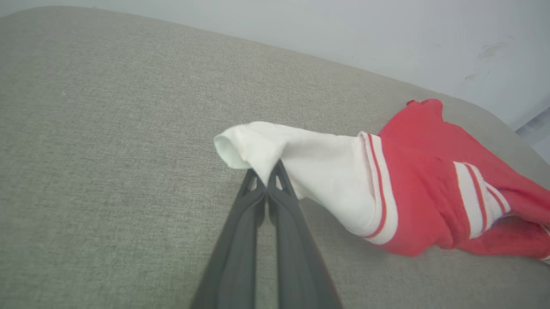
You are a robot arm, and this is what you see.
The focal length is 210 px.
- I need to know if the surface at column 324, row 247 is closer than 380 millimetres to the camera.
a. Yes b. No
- a
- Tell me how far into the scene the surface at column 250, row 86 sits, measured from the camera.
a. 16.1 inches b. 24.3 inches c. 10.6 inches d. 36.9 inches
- c
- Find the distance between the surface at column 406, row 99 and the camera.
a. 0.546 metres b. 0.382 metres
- b
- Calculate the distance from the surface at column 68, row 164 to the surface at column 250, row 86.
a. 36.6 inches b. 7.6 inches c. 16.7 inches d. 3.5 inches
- b
